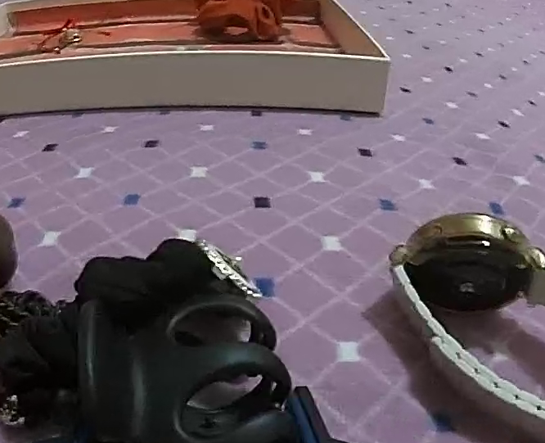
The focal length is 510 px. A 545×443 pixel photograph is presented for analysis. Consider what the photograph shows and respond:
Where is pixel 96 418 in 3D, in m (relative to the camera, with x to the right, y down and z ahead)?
(-0.033, 0.038, 0.087)

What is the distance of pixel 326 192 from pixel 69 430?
0.504 feet

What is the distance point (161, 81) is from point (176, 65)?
0.013 m

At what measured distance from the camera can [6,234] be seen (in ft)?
0.449

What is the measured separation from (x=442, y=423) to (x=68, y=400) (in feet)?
0.333

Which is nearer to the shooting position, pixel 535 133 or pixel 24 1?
pixel 535 133

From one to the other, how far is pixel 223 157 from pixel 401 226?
9.0 centimetres

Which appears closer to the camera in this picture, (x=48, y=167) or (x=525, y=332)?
(x=525, y=332)

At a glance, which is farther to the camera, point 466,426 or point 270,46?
point 270,46

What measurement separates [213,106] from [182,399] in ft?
0.733

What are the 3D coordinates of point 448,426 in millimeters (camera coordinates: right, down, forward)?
(51, 55, 128)

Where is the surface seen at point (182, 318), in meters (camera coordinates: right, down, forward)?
(-0.020, 0.022, 0.113)

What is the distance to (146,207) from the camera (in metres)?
0.201

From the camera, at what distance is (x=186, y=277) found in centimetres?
11.6

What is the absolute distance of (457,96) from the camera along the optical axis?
338 millimetres

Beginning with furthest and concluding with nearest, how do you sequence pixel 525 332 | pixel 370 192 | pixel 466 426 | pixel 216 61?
pixel 216 61 → pixel 370 192 → pixel 525 332 → pixel 466 426

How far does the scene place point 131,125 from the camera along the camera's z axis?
0.269m

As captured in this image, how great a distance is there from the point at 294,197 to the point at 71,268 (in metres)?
0.096

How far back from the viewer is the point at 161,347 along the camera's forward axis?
106mm

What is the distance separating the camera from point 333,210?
0.685 ft

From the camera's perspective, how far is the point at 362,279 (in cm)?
17.5

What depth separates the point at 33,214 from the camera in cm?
19.5

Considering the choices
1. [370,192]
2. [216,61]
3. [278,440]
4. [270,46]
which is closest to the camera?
[278,440]
